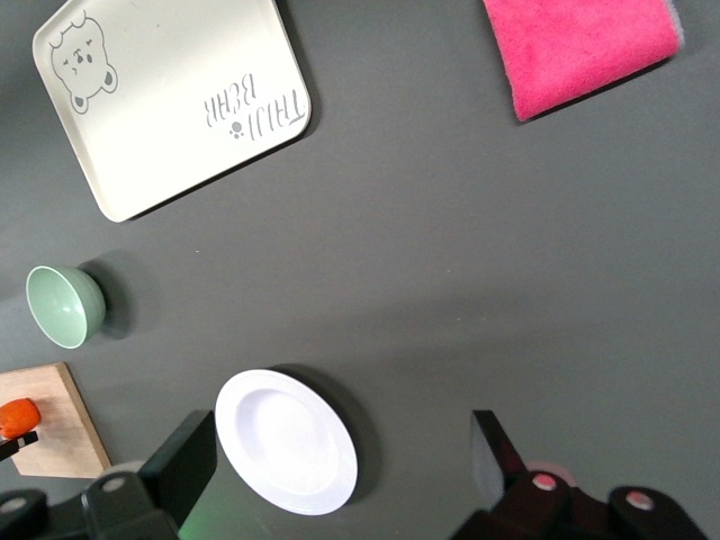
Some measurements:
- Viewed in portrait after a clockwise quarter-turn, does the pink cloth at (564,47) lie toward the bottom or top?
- bottom
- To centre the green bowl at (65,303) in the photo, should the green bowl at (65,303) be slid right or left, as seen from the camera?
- right
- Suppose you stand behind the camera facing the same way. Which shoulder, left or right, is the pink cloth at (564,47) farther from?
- left
